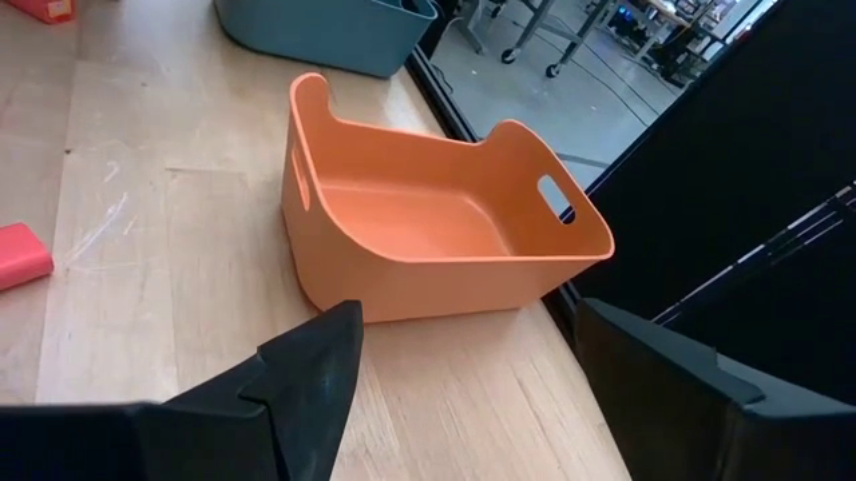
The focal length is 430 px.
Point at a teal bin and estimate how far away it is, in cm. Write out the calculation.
Pixel: (357, 35)
Endpoints: (232, 38), (419, 38)
Size in the image = 419 − 232 = 187 px
Physical size ≈ 17.3 cm
Distance = focal length × physical size ÷ size in the image = 430 × 17.3 ÷ 187 = 39.8 cm
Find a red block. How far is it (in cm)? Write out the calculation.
Pixel: (24, 255)
Endpoints: (26, 227), (26, 281)
Size in the image = 281 − 227 = 54 px
Physical size ≈ 2.3 cm
Distance = focal length × physical size ÷ size in the image = 430 × 2.3 ÷ 54 = 18.3 cm
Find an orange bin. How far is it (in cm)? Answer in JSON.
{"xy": [430, 235], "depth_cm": 32.6}
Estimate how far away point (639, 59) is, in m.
5.142
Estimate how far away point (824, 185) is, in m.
0.917
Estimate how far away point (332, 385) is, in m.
0.082
